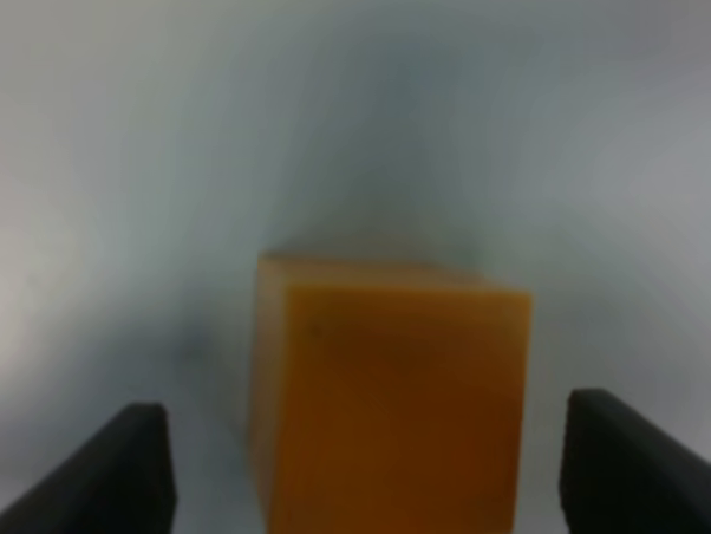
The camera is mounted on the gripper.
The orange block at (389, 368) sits 25 millimetres from the gripper's fingertips.
